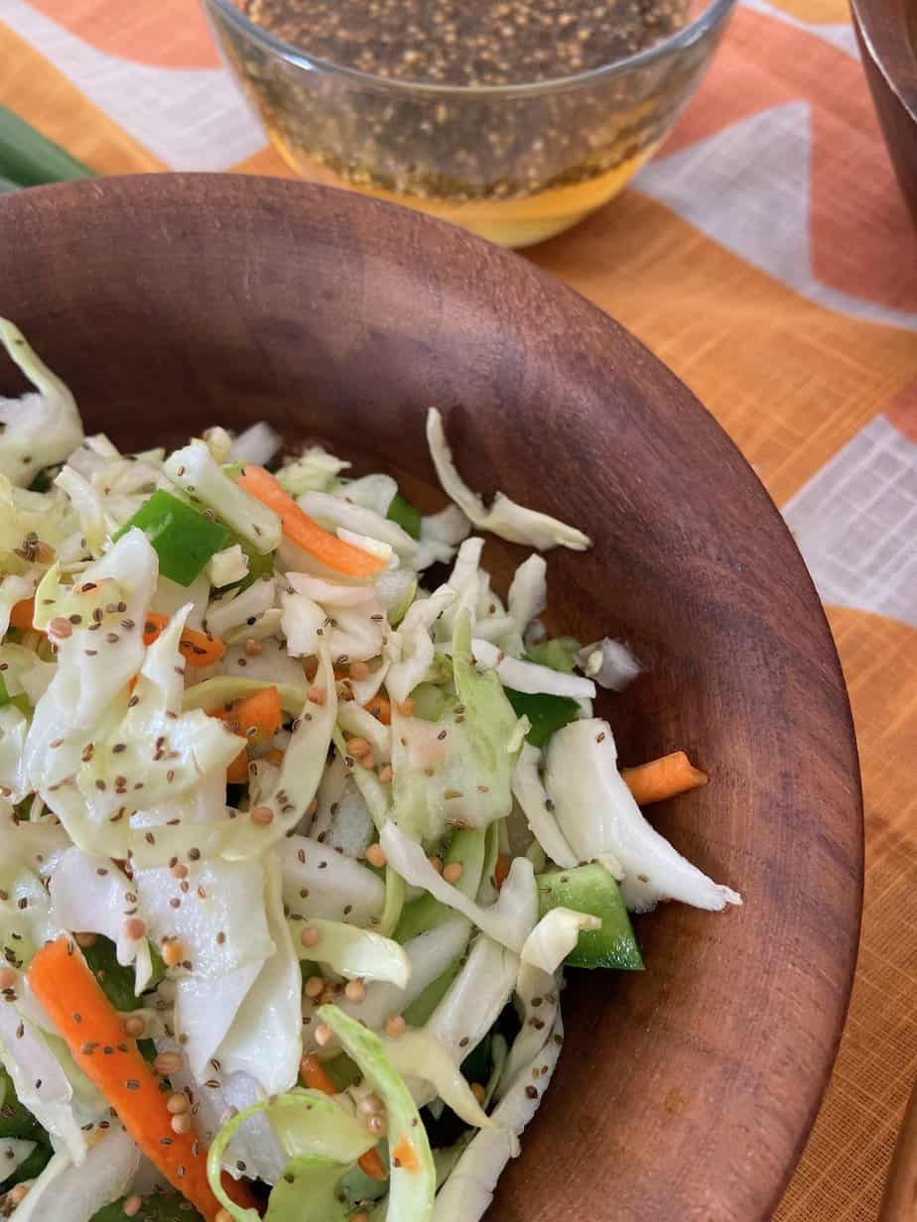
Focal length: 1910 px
The estimated depth of the shredded cabbage located at column 457, row 754 from the camera is 36.0 cm.
The depth of the chopped green pepper located at column 178, row 536 is 36.3 cm.
From the look of it, the shredded carrot located at column 307, row 527 is 38.4 cm from the camera.
The shredded carrot located at column 307, row 527 lies at a distance from the shredded cabbage located at column 457, row 754 of about 5.8 cm.
The point at column 876, row 794 lies at roughly 42.6 cm from the camera.
